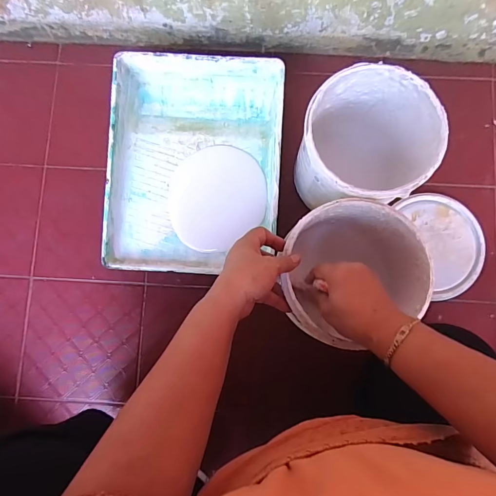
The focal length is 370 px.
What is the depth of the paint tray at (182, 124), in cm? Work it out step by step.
Opposite edges: (192, 54), (192, 273)
True size ≈ 37.2 cm
Size in pixels = 273 - 54 = 219 px
Depth = focal length · true size / size in pixels = 370 · 37.2 / 219 = 62.8 cm
